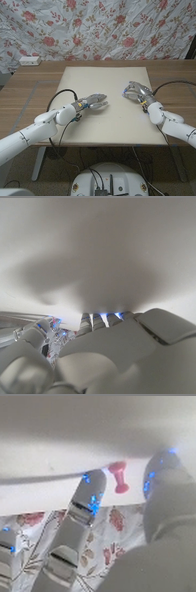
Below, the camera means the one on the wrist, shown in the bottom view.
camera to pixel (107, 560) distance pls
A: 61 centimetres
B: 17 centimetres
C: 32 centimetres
A: 61 centimetres
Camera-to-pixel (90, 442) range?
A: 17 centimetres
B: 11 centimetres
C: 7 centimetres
B: 11 centimetres
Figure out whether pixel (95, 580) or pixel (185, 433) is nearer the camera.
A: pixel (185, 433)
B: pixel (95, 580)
A: pixel (185, 433)
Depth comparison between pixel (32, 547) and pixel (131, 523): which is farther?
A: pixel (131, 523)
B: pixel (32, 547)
A: pixel (131, 523)
